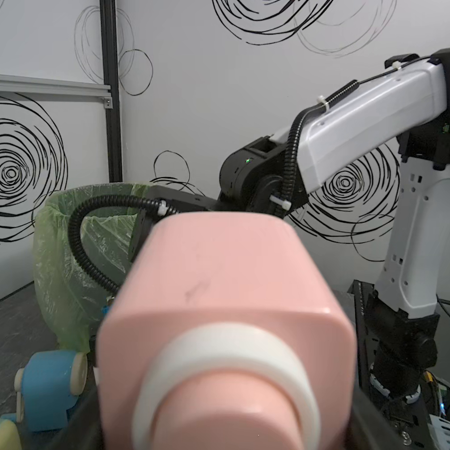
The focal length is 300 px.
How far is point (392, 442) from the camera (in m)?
0.066
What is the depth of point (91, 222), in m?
0.402
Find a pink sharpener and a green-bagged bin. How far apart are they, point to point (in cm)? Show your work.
Pink sharpener: pixel (226, 339), depth ≈ 6.0 cm
Green-bagged bin: pixel (71, 298), depth ≈ 39.0 cm
Gap across the image ≈ 21.9 cm
Depth gap = 39.0 - 6.0 = 33.0 cm
Distance = √(gap across the image² + depth gap²) = √(21.9² + 33.0²) = 39.6 cm
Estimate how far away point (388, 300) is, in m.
0.425
